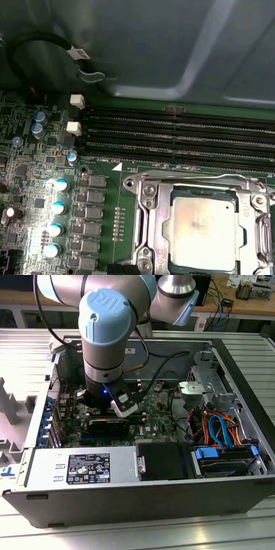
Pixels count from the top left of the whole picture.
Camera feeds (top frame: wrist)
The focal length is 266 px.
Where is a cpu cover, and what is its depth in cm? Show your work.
Location: (151, 224)
Opposite edges: (135, 230), (270, 237)
Span in pixels = sqrt((270 - 135)^2 + (237 - 230)^2) = 135 px
Real span ≈ 8.3 cm
Distance from the camera = focal length * real span / span in pixels = 266 * 8.3 / 135 = 16.4 cm
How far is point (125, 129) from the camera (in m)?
0.186
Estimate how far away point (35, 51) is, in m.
0.157
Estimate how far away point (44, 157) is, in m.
0.186
